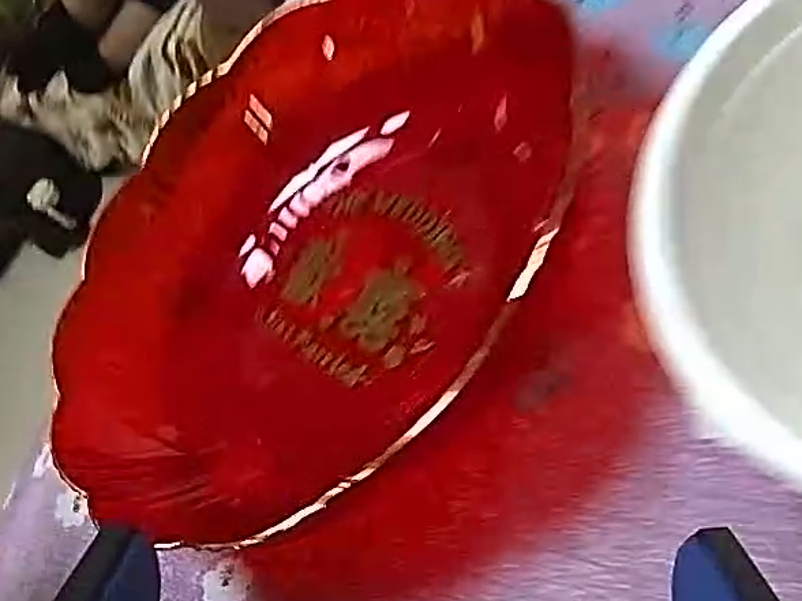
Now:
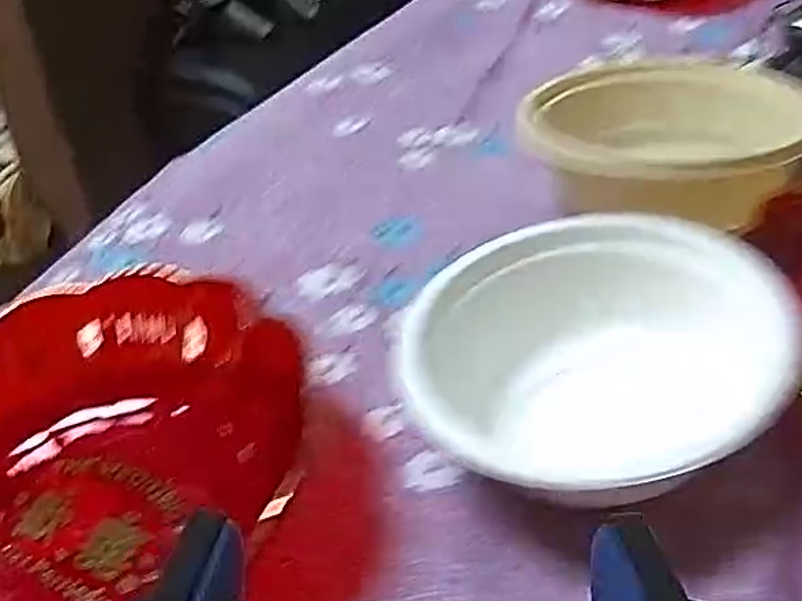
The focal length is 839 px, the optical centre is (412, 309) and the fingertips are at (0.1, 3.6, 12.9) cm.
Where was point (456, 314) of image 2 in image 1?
[722, 135]
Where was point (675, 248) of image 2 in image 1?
out of view
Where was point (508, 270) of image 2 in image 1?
[788, 41]
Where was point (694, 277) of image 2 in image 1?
out of view
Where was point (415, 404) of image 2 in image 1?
[668, 331]
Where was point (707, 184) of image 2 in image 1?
out of view
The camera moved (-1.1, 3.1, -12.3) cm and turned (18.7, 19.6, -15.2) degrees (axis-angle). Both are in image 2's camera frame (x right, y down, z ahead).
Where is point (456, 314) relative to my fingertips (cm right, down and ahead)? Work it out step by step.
In image 1: (722, 135)
Lens distortion: significant, but it mostly cancels in the depth
Without the rotation = (722, 135) rotated by (-18.7, -19.6, 15.2) degrees = (419, 458)
Disparity in y = 458 − 314 = 144 px
Pixels from centre = 458 − 309 = 149 px
Depth = (focal length × move down − pixels from centre × move ahead) / disparity = (839 × 3.1 − 149 × (-12.3)) / 144 = (2600.9 − (-1832.7)) / 144 = 4433.6 / 144 = 30.8 cm
Right of the camera = (x − centre x) × depth / focal length = (456 − 412) × 30.8 / 839 = 1.6 cm
Down from the camera = (y − centre y) × depth / focal length = (314 − 309) × 30.8 / 839 = 0.2 cm
Offset = (right, down, depth) − fingertips = (1.6, 0.2, 30.8) − (0.1, 3.6, 12.9) = (1.5, -3.4, 17.9) cm
Between the fingers? no
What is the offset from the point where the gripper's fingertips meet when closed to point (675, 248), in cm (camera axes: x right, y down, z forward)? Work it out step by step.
In image 1: out of view, so can't triangulate
Depth by eye ≈ 30.0 cm
Right of the camera ≈ 9.8 cm
Down from the camera ≈ -2.3 cm
Offset = (right, down, depth) − fingertips = (9.8, -2.3, 30.0) − (0.1, 3.6, 12.9) = (9.7, -5.9, 17.1) cm
Between the fingers? no
